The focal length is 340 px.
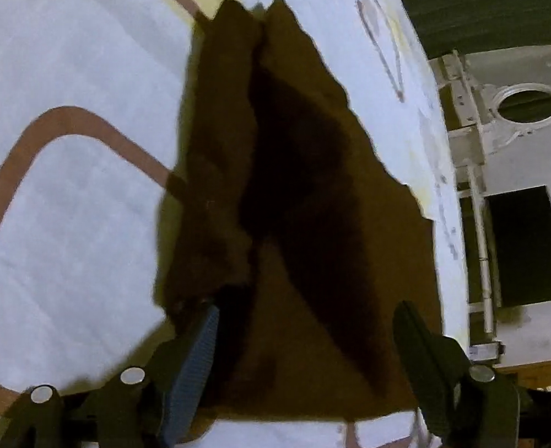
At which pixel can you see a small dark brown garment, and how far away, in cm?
(303, 194), 16.8 cm

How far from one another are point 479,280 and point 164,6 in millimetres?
2056

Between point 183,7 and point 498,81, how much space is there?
343.2cm

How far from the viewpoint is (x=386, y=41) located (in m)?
0.591

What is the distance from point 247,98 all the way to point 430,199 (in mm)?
568

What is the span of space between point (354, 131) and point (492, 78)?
329.7 centimetres

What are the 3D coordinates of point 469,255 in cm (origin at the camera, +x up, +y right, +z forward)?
(-19.6, 118.5, 183.0)

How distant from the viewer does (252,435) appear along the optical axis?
13.6 centimetres

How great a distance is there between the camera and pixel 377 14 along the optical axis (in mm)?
584

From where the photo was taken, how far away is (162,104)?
12.9 centimetres

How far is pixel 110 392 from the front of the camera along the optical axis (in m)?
0.067

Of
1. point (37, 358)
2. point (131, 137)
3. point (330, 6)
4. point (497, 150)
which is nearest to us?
point (37, 358)

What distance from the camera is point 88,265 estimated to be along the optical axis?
95 mm

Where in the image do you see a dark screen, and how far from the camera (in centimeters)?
[529,249], 162.9 centimeters

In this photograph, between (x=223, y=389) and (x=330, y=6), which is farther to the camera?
(x=330, y=6)

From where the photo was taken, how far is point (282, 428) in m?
0.154

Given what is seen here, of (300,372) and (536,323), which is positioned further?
(536,323)

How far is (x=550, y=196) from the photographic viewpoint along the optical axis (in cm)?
182.2

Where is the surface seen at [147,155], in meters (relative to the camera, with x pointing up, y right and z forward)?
(0.026, -0.049, 0.121)
